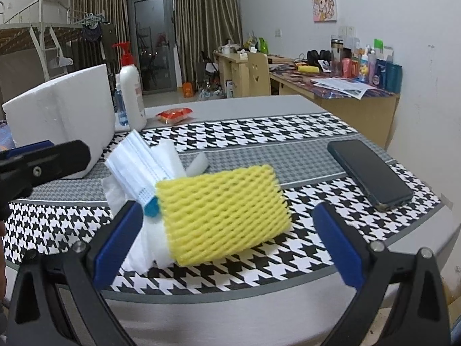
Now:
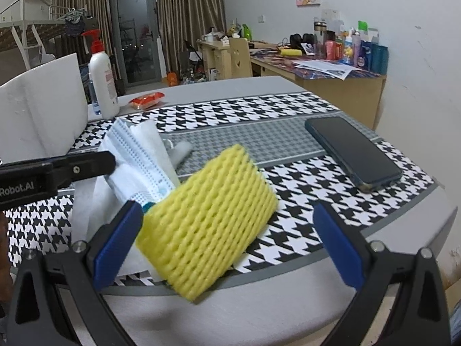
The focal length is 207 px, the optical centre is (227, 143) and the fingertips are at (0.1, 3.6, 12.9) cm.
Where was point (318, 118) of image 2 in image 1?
[339, 141]
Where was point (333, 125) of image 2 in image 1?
[353, 147]
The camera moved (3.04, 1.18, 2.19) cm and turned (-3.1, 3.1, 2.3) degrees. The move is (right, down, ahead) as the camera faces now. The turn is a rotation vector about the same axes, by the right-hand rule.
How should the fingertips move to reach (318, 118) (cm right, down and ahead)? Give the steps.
Same point in image 1: (339, 141)
Lens distortion: too large to triangulate
Depth ≈ 31.2 cm
Right of the camera ≈ 14.8 cm
Down from the camera ≈ -4.0 cm
From the fingertips = (right, down, depth) - fingertips = (14.8, -4.0, 31.2) - (0.1, 3.6, 12.9) = (14.7, -7.6, 18.3) cm
Is that point where the fingertips would close? no
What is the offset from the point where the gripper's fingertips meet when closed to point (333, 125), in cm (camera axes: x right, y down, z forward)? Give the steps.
Same point in image 1: (353, 147)
Lens distortion: too large to triangulate
Depth ≈ 29.0 cm
Right of the camera ≈ 16.6 cm
Down from the camera ≈ -2.8 cm
From the fingertips = (right, down, depth) - fingertips = (16.6, -2.8, 29.0) - (0.1, 3.6, 12.9) = (16.5, -6.4, 16.1) cm
Is that point where the fingertips would close? no
